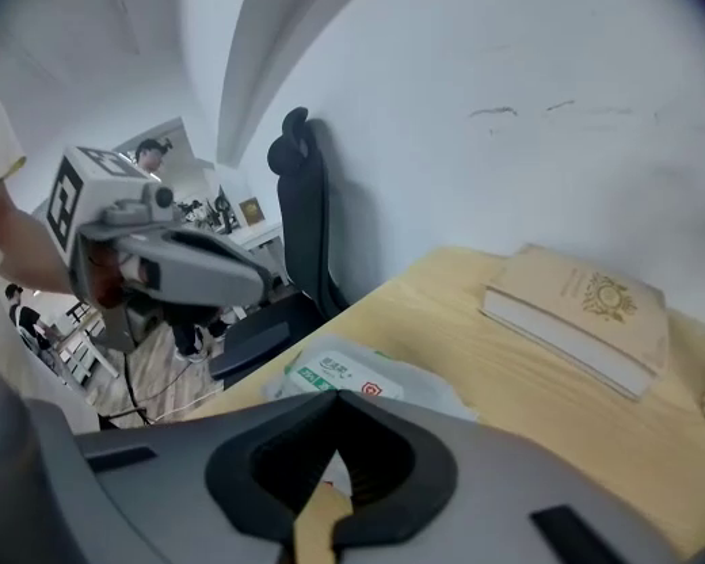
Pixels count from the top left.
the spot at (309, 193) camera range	55.9 centimetres
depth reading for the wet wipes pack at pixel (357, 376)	18.1 centimetres
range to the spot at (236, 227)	206.4 centimetres
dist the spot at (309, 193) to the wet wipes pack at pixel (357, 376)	52.6 centimetres
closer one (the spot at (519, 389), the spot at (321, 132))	the spot at (519, 389)
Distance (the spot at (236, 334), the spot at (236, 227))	167.7 centimetres
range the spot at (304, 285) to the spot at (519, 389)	68.9 centimetres
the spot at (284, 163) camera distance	65.8 centimetres
